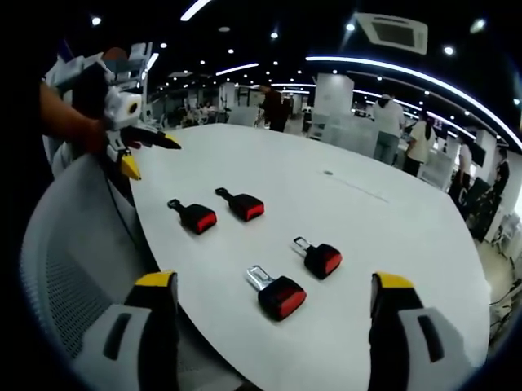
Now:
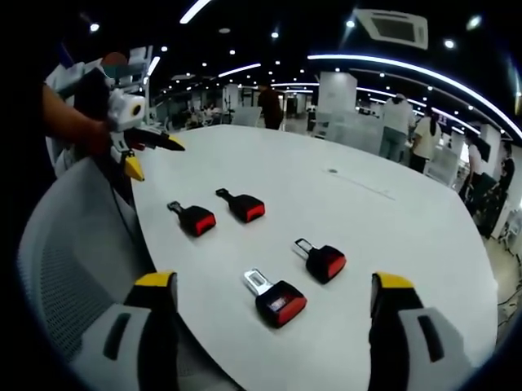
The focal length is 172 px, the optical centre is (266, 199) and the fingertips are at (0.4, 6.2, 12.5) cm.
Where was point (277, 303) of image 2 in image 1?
[279, 297]
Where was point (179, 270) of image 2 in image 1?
[179, 269]
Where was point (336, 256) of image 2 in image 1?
[332, 253]
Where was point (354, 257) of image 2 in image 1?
[349, 256]
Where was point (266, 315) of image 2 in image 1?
[268, 309]
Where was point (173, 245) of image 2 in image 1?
[175, 243]
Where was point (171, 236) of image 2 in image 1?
[173, 234]
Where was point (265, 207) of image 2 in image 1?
[264, 206]
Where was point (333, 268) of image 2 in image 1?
[330, 265]
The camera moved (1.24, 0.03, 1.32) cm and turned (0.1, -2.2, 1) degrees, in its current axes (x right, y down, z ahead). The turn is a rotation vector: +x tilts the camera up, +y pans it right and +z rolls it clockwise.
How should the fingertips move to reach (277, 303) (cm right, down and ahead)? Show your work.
In image 1: (279, 297)
Lens distortion: too large to triangulate
Depth by eye ≈ 17.0 cm
Right of the camera ≈ 1.2 cm
Down from the camera ≈ 11.8 cm
Offset = (right, down, depth) - fingertips = (1.2, 11.8, 17.0) - (0.4, 6.2, 12.5) = (0.8, 5.6, 4.5) cm
Would the fingertips close on that exact spot? no
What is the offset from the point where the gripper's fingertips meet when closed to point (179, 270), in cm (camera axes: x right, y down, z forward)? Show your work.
In image 1: (179, 269)
Lens distortion: too large to triangulate
Depth by eye ≈ 22.6 cm
Right of the camera ≈ -13.6 cm
Down from the camera ≈ 10.9 cm
Offset = (right, down, depth) - fingertips = (-13.6, 10.9, 22.6) - (0.4, 6.2, 12.5) = (-14.0, 4.7, 10.1) cm
Would the fingertips close on that exact spot? no
